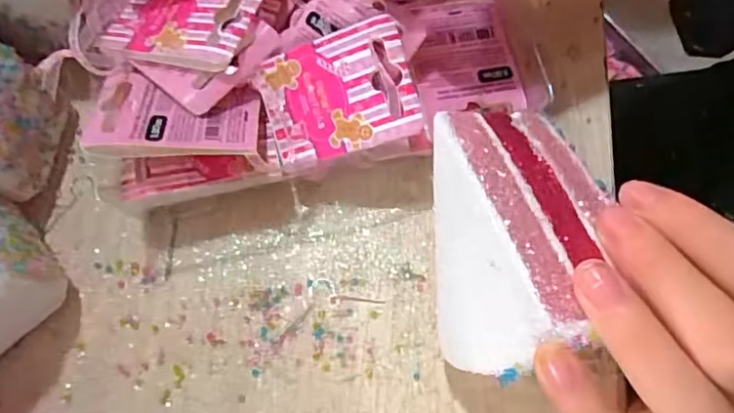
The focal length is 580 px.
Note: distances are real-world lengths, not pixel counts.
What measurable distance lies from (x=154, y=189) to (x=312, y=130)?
0.06 meters

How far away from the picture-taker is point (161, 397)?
0.733 ft

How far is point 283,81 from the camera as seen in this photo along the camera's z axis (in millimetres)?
227

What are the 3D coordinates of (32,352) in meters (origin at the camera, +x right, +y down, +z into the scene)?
(-0.127, 0.056, 0.233)

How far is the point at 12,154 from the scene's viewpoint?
231mm

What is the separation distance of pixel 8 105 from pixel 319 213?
125 mm

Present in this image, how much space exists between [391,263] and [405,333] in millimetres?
28

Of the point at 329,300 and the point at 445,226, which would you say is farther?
the point at 329,300

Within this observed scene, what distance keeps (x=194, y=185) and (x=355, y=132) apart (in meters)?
0.06

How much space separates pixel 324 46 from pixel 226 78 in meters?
0.04

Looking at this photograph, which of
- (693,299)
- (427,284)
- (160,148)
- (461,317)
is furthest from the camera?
(427,284)

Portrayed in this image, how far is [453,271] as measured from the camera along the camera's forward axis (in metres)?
0.19

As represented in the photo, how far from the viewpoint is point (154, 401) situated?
22.3 centimetres

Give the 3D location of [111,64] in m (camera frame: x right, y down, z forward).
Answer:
(-0.099, -0.055, 0.233)

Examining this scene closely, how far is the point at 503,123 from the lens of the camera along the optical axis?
20.2 centimetres

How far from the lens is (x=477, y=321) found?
0.18 m

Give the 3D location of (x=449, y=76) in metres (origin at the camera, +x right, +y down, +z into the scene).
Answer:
(0.034, -0.053, 0.235)

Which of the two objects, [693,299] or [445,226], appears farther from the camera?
[445,226]

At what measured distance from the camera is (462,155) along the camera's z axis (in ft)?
0.61

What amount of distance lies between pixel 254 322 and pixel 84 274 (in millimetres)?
72

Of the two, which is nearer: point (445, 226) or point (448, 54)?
point (445, 226)

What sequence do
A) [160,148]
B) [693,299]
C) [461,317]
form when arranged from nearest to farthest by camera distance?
[693,299] → [461,317] → [160,148]

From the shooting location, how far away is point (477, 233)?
0.579 ft
